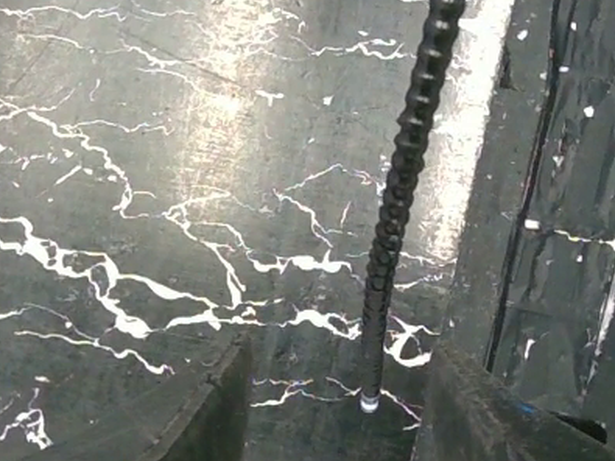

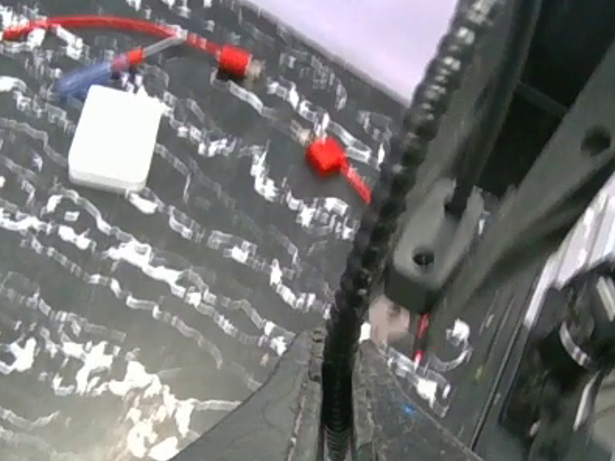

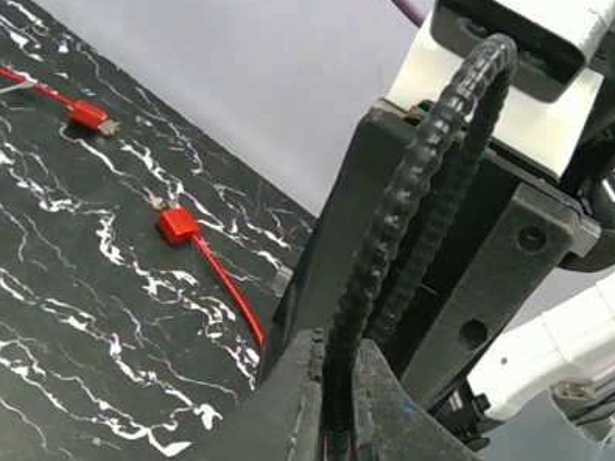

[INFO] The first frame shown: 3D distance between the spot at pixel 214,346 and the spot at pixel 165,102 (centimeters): 15
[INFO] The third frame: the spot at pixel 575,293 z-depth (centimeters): 84
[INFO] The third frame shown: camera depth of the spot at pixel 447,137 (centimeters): 13
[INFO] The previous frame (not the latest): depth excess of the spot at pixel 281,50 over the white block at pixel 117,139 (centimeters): 19
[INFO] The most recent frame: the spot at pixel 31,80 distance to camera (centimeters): 75
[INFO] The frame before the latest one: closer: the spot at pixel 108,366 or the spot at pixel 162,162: spot at pixel 108,366
